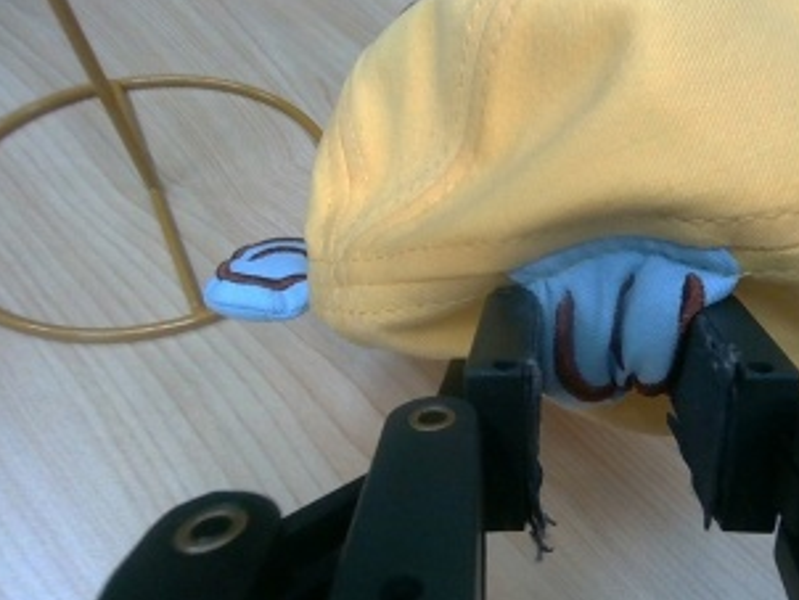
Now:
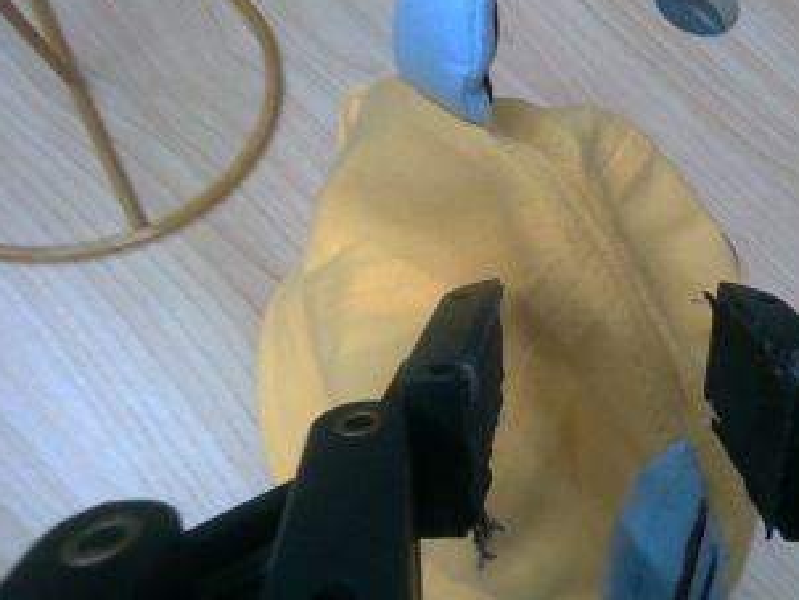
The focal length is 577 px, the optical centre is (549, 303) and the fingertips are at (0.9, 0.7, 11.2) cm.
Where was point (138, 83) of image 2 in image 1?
[211, 188]
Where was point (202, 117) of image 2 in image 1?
[266, 216]
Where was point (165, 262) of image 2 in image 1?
[219, 344]
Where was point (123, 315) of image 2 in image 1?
[172, 395]
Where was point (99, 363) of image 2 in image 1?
[141, 443]
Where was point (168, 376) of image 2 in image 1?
[212, 458]
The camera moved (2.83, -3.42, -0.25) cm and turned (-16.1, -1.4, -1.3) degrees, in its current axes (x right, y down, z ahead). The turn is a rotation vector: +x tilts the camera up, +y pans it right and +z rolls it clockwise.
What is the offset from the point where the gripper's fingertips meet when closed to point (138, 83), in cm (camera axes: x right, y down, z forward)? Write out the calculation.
Same point in image 1: (211, 188)
Lens distortion: small
Corrected for the turn = (211, 188) rotated by (16.1, 1.4, 1.3) degrees = (200, -1)
Shift in y = -1 − 83 = -84 px
Pixels from centre = -1 − 303 = -304 px
Depth = (focal length × move down − pixels from centre × move ahead) / shift = (577 × (-3.42) − (-304) × (-0.25)) / (-84) = (-1973.34 − 76) / (-84) = -2049.34 / (-84) = 24.4 cm
Right of the camera ≈ -17.6 cm
Down from the camera ≈ -9.4 cm
Offset = (right, down, depth) − fingertips = (-17.6, -9.4, 24.4) − (0.9, 0.7, 11.2) = (-18.5, -10.1, 13.2) cm
Between the fingers? no
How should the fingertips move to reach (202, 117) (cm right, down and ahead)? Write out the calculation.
Same point in image 1: (266, 216)
Lens distortion: small
Corrected for the turn = (266, 216) rotated by (16.1, 1.4, 1.3) degrees = (263, 33)
Shift in y = 33 − 117 = -84 px
Pixels from centre = 33 − 303 = -270 px
Depth = (focal length × move down − pixels from centre × move ahead) / shift = (577 × (-3.42) − (-270) × (-0.25)) / (-84) = (-1973.34 − 67.5) / (-84) = -2040.84 / (-84) = 24.3 cm
Right of the camera ≈ -14.8 cm
Down from the camera ≈ -7.9 cm
Offset = (right, down, depth) − fingertips = (-14.8, -7.9, 24.3) − (0.9, 0.7, 11.2) = (-15.7, -8.6, 13.1) cm
Between the fingers? no
